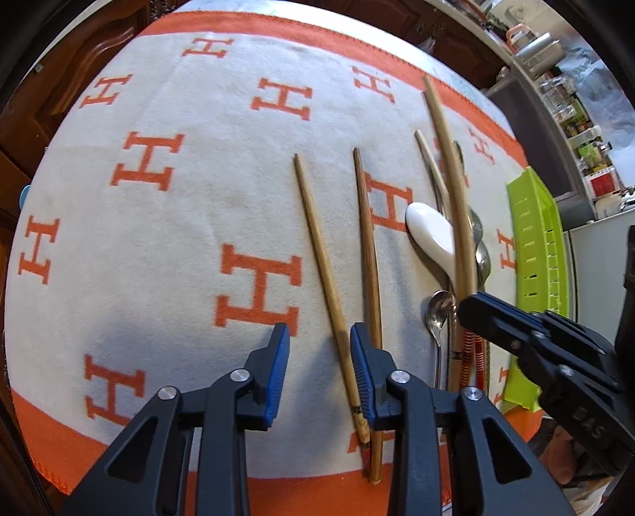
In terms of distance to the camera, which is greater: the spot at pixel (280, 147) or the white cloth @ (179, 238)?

The spot at pixel (280, 147)

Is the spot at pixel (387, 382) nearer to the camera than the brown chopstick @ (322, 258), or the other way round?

The spot at pixel (387, 382)

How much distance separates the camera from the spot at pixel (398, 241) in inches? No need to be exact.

6 inches

